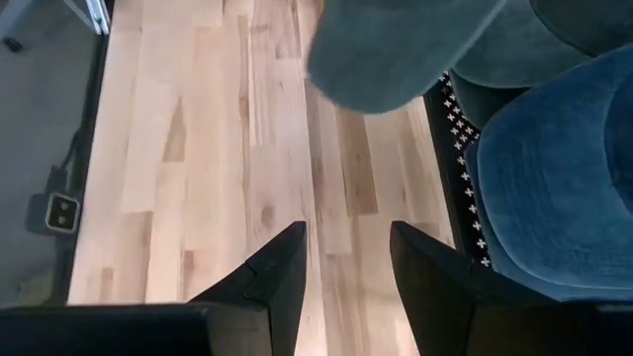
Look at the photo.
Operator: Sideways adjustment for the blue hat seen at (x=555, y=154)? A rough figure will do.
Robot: right 15 cm
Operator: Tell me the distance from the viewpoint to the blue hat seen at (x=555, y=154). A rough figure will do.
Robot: about 21 cm
